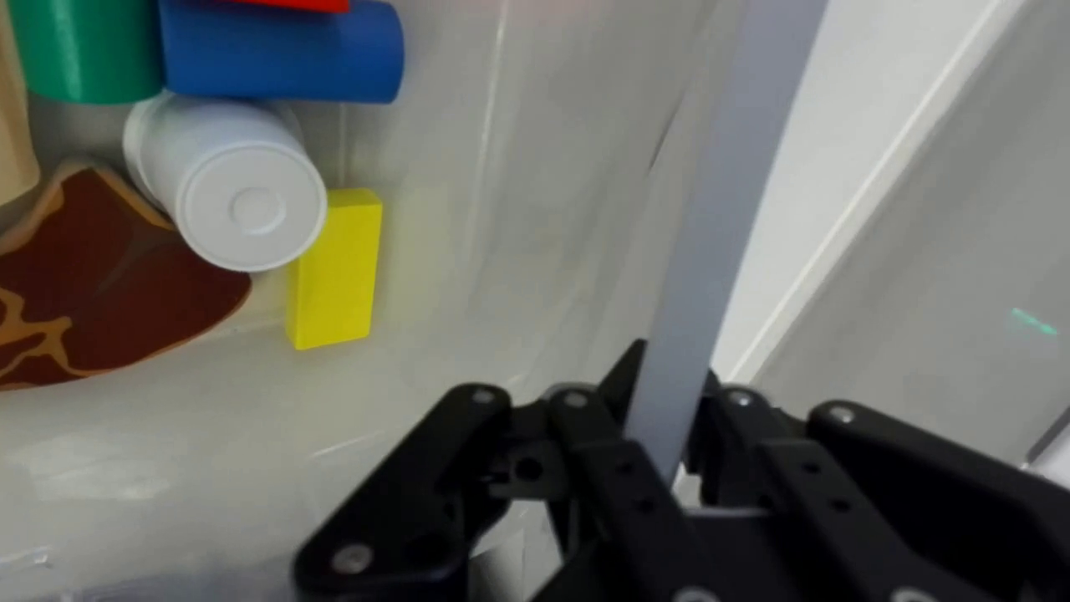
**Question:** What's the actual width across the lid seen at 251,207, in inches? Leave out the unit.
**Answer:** 1.5

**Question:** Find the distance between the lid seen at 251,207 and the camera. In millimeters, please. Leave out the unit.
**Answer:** 161

